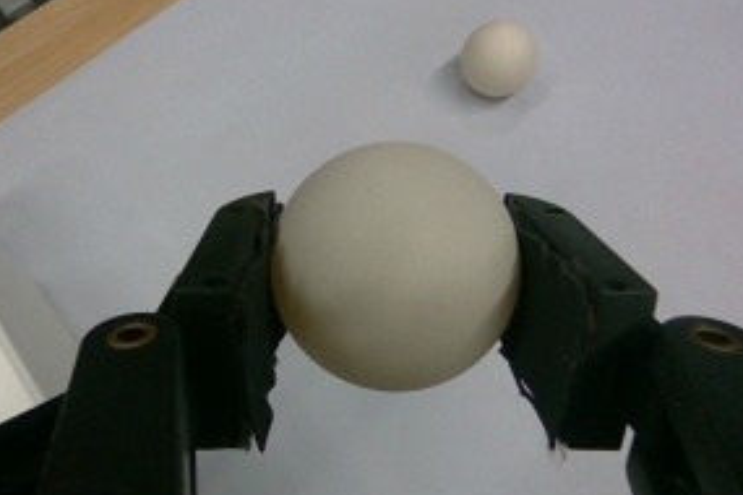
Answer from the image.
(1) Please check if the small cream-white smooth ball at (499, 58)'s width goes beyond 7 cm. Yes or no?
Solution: no
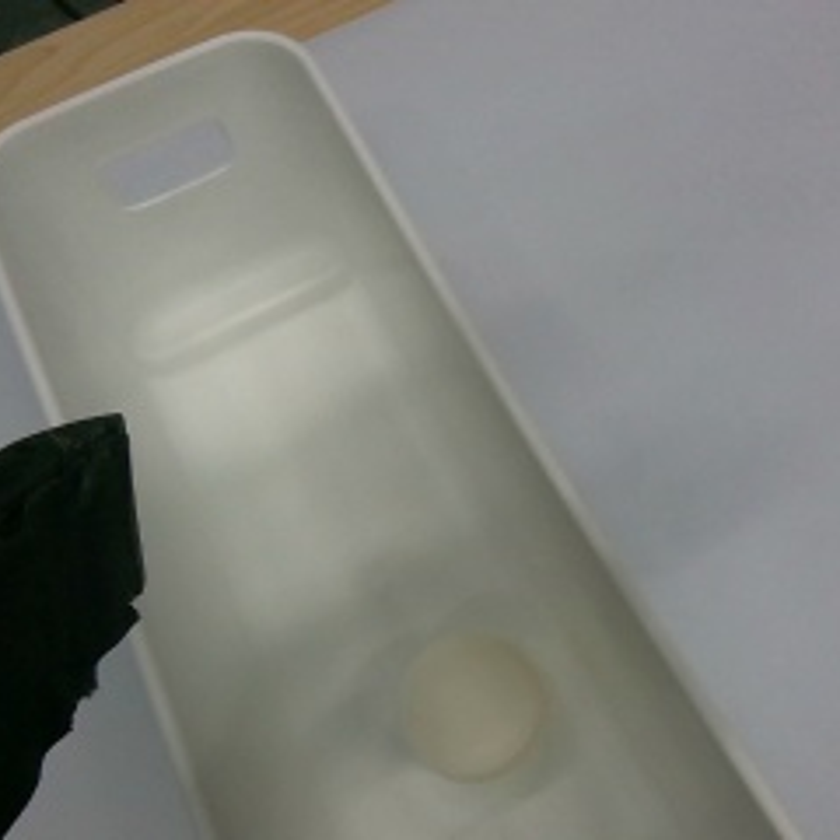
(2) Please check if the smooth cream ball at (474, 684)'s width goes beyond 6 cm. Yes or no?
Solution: no
